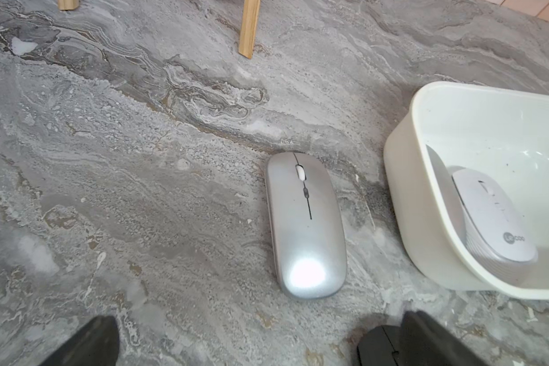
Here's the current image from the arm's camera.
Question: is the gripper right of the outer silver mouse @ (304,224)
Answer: no

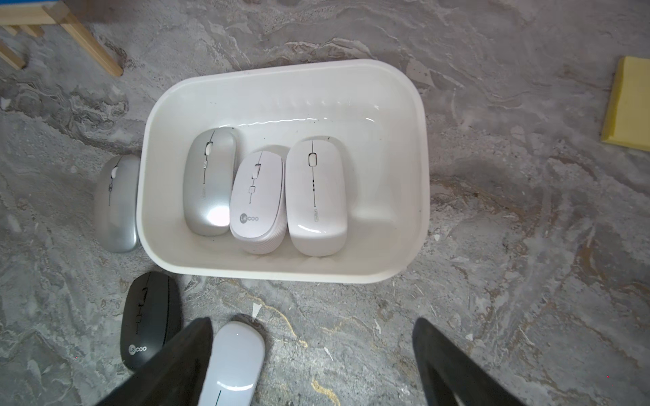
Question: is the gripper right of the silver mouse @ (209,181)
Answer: yes

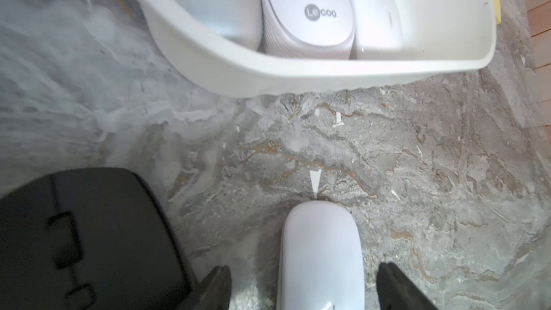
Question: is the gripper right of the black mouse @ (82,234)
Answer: yes

